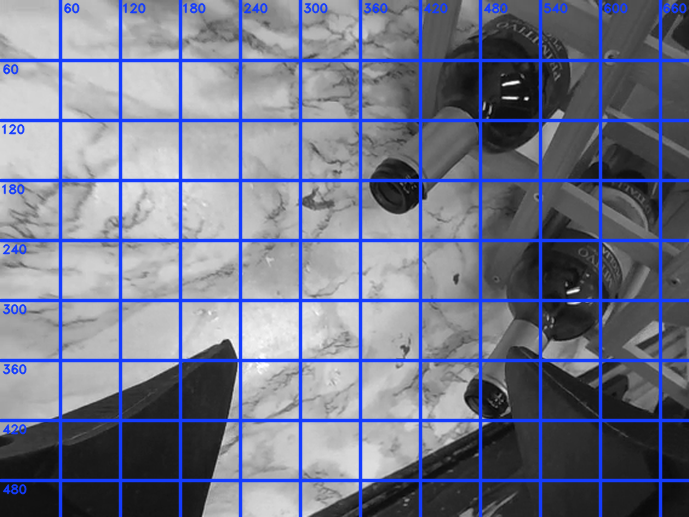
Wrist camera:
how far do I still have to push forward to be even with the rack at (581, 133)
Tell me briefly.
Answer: The rack at (581, 133): 172 millimetres.
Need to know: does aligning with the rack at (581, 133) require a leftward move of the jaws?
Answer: no
